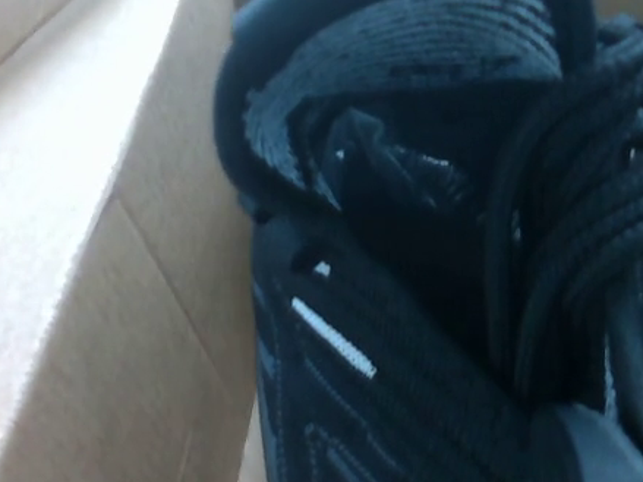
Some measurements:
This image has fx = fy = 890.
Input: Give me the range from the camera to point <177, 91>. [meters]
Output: Roughly 0.260 m.
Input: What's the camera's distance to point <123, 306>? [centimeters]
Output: Around 22.2 cm.
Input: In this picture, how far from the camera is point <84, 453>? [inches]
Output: The depth is 7.9 in.
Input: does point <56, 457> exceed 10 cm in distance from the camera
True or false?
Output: true
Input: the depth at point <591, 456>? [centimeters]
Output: Roughly 9.3 cm from the viewpoint.
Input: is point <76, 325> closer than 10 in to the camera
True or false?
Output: true
